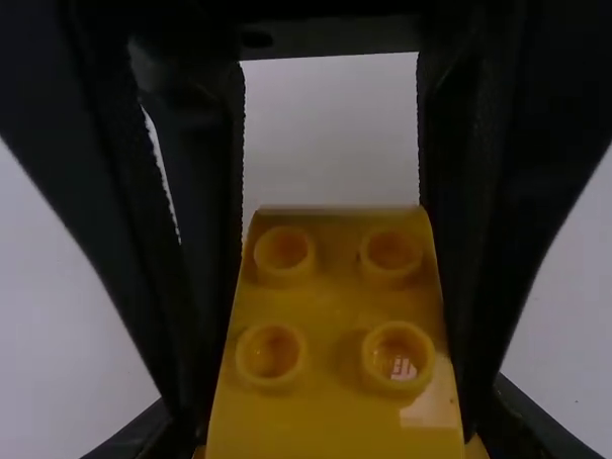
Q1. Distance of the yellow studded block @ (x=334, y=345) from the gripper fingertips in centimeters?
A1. ~4.0 cm

